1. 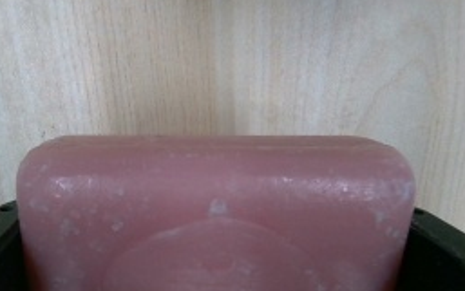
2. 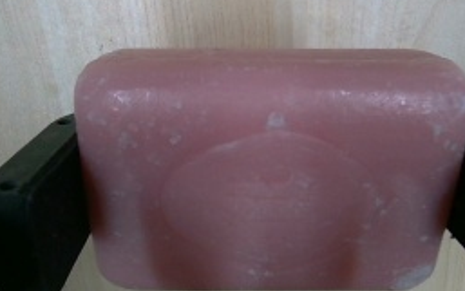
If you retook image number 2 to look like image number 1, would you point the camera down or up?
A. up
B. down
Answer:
A
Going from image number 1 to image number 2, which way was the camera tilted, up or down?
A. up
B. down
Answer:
B
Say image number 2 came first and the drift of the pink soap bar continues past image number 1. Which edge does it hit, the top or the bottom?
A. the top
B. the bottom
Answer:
B
